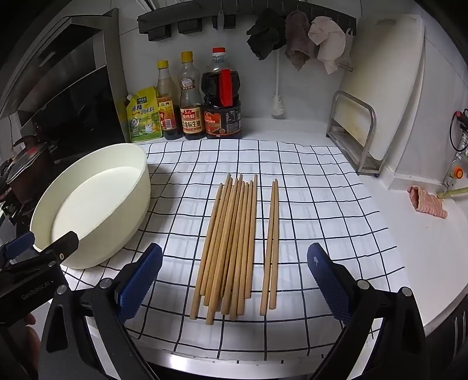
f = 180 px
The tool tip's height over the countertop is 97mm.
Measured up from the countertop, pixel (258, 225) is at 0mm.
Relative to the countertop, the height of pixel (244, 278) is 0mm.
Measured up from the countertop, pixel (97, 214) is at 23mm.
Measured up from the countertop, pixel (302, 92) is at 133mm.
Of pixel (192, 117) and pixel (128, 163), pixel (128, 163) is lower.
